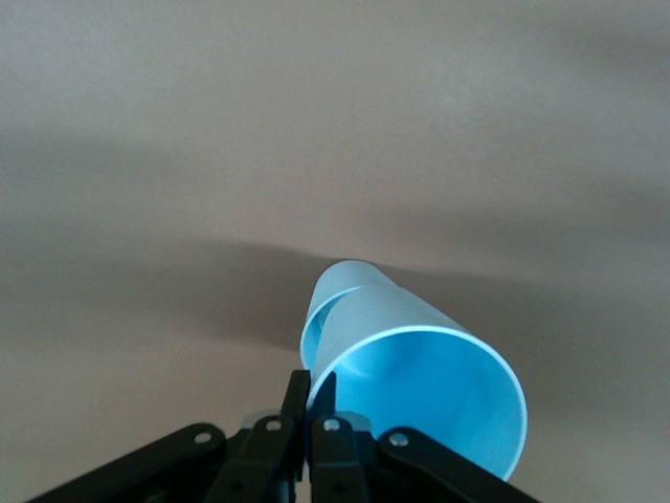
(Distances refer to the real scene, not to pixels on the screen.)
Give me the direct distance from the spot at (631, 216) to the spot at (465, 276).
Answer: Approx. 13.5cm
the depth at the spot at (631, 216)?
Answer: Approx. 30.8cm
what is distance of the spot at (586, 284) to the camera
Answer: Approx. 32.1cm
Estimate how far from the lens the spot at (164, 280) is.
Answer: Approx. 29.5cm
